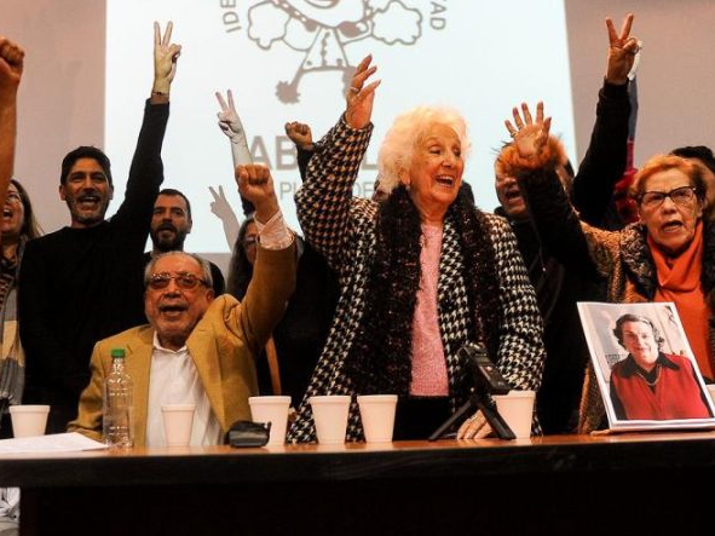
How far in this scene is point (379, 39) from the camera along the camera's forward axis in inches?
184

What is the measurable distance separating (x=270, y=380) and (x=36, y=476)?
1.65 m

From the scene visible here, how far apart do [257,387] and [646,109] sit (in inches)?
116

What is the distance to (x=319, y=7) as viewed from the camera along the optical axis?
15.4 feet

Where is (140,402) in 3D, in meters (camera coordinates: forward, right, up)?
(2.79, -0.56, -0.35)

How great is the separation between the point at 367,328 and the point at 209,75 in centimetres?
227

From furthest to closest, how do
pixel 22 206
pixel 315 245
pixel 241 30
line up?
pixel 241 30 > pixel 22 206 > pixel 315 245

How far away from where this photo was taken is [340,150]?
2.54 meters

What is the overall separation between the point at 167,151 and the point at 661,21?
242cm

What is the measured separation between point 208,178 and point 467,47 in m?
1.28

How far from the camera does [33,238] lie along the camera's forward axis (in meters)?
3.57

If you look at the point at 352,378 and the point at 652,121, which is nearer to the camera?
the point at 352,378

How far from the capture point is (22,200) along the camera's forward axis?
3.67 meters

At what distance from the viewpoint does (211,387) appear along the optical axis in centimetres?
274

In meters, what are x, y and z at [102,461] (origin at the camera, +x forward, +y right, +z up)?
(1.43, -0.34, -0.26)

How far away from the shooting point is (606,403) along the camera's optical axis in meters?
2.04

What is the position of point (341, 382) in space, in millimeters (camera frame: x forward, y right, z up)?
(2463, -36, -261)

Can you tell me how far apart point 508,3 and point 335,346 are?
2.77 m

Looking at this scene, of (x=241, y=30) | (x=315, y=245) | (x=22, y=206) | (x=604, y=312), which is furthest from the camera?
(x=241, y=30)

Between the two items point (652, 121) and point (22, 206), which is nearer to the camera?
point (22, 206)

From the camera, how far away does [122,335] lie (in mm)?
2940

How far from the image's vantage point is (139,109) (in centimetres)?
442

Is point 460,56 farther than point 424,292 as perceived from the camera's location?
Yes
